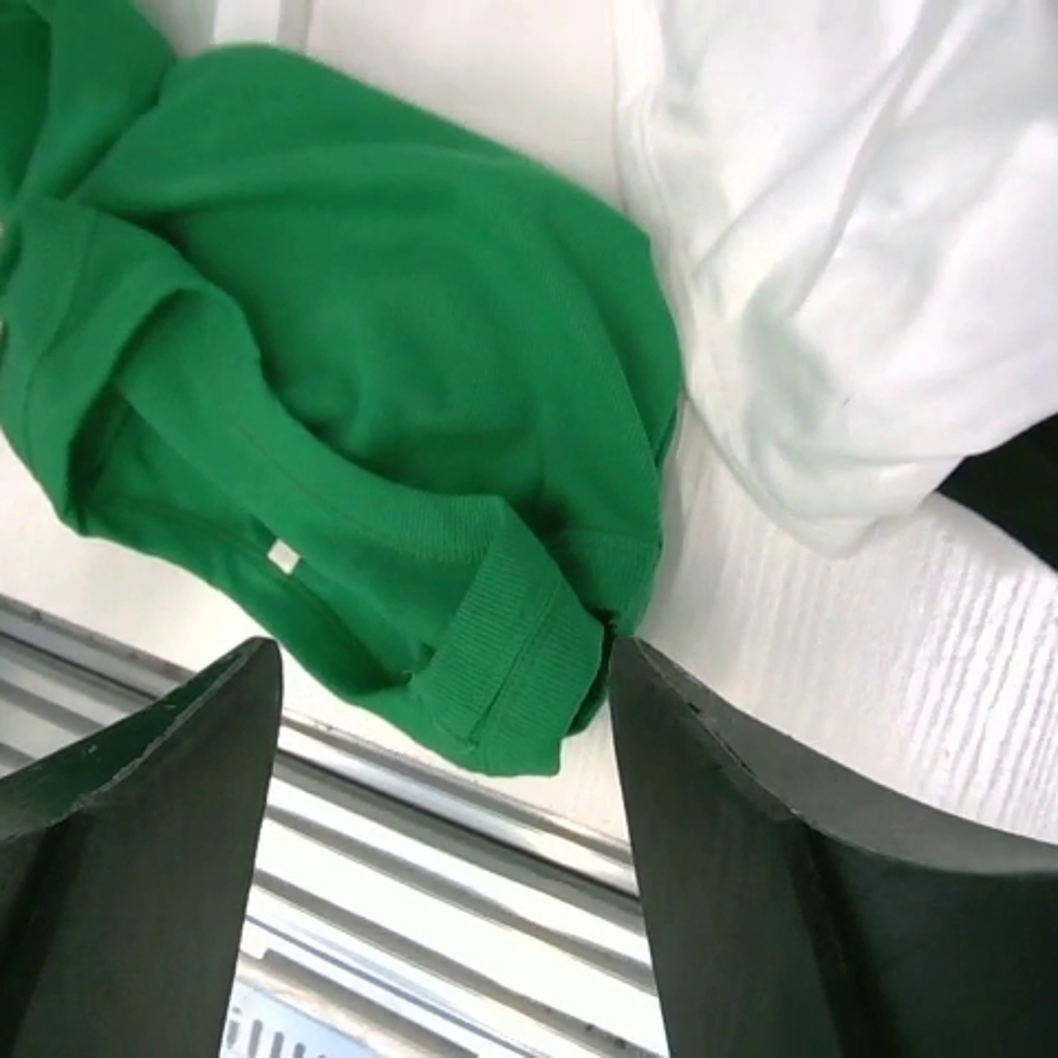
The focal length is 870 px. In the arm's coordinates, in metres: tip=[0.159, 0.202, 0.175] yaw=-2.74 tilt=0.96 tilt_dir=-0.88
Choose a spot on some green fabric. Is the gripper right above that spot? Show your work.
Green fabric: at (305, 318)
Spot straight below the gripper: (601, 613)
Offset right in the image ≈ -0.109 m
Offset up in the image ≈ 0.104 m
Image right, in the arm's axes = (cos(yaw), sin(yaw)) = (cos(-2.74), sin(-2.74)) = (-0.920, -0.391)
Image up, in the arm's axes = (-sin(yaw), cos(yaw)) = (0.391, -0.920)
Move = offset right × image right + offset up × image up = -0.109 × (-0.920, -0.391) + 0.104 × (0.391, -0.920) = (0.141, -0.053) m
Goal = tip + move = (0.159, 0.202) + (0.141, -0.053) = (0.300, 0.149) m
Length of the move = √(0.141² + (-0.053)²) = 0.151 m
Lined up (within 0.02 m)? 0.151 ≥ 0.02, so no
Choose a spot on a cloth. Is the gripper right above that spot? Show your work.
Cloth: at (902, 203)
Spot straight below the gripper: (601, 613)
Offset right in the image ≈ 0.083 m
Offset up in the image ≈ 0.106 m
Image right, in the arm's axes = (cos(yaw), sin(yaw)) = (cos(-2.74), sin(-2.74)) = (-0.920, -0.391)
Image up, in the arm's axes = (-sin(yaw), cos(yaw)) = (0.391, -0.920)
Move = offset right × image right + offset up × image up = 0.083 × (-0.920, -0.391) + 0.106 × (0.391, -0.920) = (-0.035, -0.130) m
Goal = tip + move = (0.159, 0.202) + (-0.035, -0.130) = (0.124, 0.072) m
Length of the move = √((-0.035)² + (-0.130)²) = 0.135 m
Lined up (within 0.02 m)? 0.135 ≥ 0.02, so no
